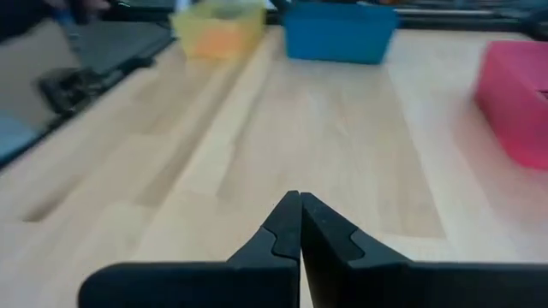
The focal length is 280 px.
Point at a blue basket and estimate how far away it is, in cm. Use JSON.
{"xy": [336, 31], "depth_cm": 44.7}
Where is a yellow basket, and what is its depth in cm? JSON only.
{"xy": [217, 26], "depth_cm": 47.3}
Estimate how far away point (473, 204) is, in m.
0.238
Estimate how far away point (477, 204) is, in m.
0.237
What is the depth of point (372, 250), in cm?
6.3
